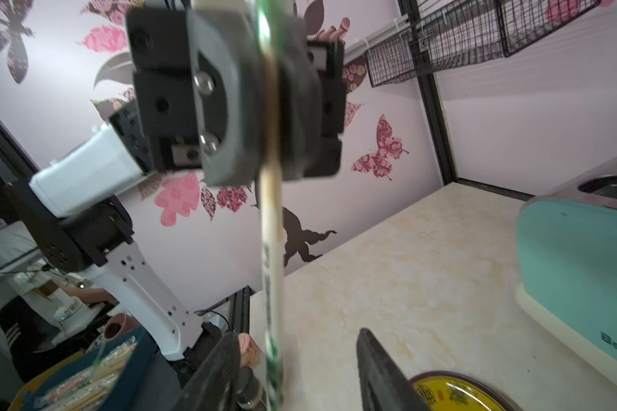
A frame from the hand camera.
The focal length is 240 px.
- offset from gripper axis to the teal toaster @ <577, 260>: 29 cm right, 7 cm down.
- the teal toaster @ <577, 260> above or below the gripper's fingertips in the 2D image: Above.
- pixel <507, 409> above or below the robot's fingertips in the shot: Below.
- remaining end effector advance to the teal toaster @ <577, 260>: 14 cm.
